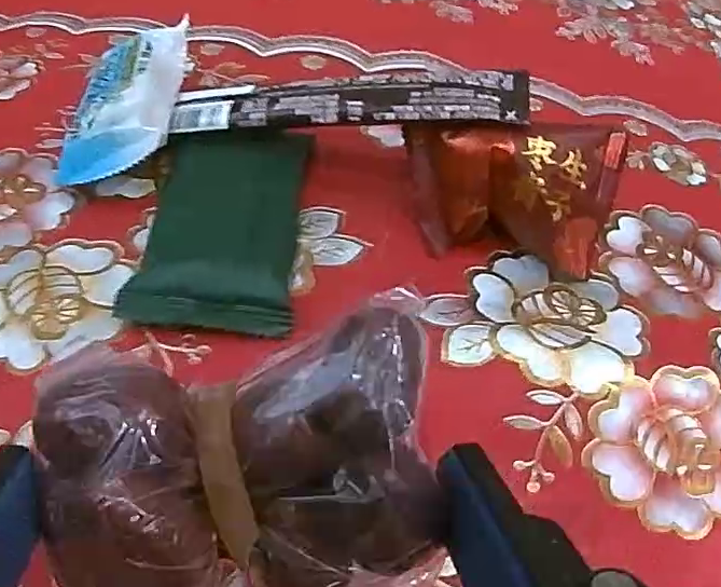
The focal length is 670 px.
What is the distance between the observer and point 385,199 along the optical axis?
0.779ft

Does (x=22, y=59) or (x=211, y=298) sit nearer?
(x=211, y=298)

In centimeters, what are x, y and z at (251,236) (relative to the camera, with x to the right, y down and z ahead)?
(-3.4, -1.8, 20.7)

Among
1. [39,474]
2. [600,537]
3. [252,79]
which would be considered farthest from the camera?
[252,79]

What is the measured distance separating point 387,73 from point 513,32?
8.8 cm

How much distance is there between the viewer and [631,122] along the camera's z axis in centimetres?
28.4

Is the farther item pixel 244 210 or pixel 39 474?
pixel 244 210

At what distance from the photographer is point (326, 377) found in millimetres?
105

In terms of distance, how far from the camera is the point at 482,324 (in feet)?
0.673

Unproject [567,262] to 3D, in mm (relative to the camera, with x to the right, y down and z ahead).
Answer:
(70, -10, 215)

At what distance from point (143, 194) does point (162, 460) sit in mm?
152

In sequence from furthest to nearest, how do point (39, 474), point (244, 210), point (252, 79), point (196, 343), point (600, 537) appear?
point (252, 79) → point (244, 210) → point (196, 343) → point (600, 537) → point (39, 474)

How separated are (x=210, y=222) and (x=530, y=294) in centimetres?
10.8

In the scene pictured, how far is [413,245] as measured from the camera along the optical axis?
0.735 feet

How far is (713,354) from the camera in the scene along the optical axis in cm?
20.4

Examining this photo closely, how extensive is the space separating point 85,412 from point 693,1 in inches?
18.21

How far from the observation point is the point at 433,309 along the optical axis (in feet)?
0.680

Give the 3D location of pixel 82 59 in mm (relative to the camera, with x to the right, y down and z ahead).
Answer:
(-131, -114, 287)

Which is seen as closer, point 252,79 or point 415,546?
point 415,546

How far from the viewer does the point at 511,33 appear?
0.326 meters

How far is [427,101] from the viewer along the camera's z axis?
20.9 cm

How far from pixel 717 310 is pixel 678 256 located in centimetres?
2.6

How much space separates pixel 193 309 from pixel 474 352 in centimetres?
8.5
